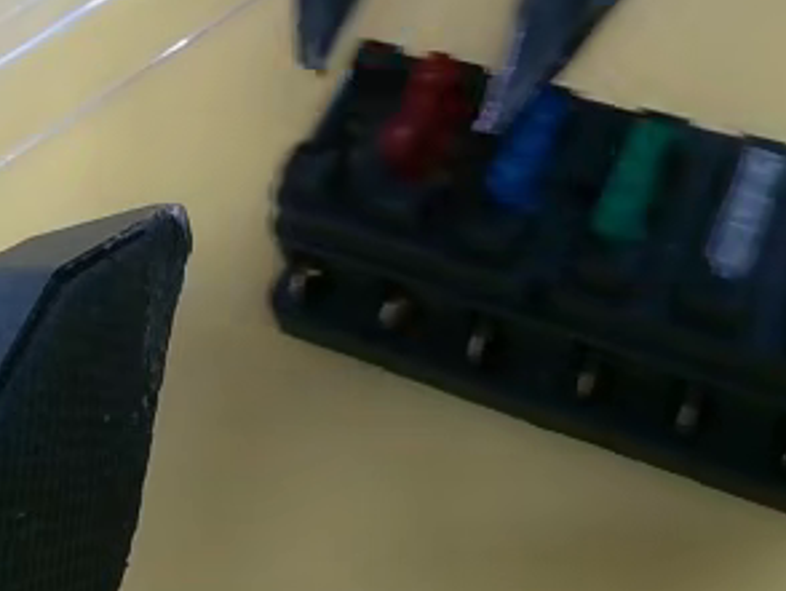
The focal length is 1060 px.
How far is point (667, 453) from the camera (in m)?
0.156
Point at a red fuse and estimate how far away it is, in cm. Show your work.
Location: (418, 140)
Edge pixels: (401, 174), (456, 64)
Size in pixels = √((456 − 401)² + (174 − 64)²) = 123 px
Real size ≈ 2.0 cm
Distance from the camera = focal length × real size ÷ size in pixels = 1060 × 2.0 ÷ 123 = 17.2 cm
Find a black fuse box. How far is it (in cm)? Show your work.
Location: (578, 308)
Edge pixels: (556, 429), (663, 118)
Size in pixels = √((663 − 556)² + (429 − 118)²) = 329 px
Real size ≈ 5.0 cm
Distance from the camera = focal length × real size ÷ size in pixels = 1060 × 5.0 ÷ 329 = 16.1 cm
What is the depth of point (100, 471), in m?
0.079
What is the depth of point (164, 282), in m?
0.097
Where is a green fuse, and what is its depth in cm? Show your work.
Location: (624, 201)
Edge pixels: (615, 239), (650, 118)
Size in pixels = √((650 − 615)² + (239 − 118)²) = 126 px
Real size ≈ 2.0 cm
Distance from the camera = focal length × real size ÷ size in pixels = 1060 × 2.0 ÷ 126 = 16.8 cm
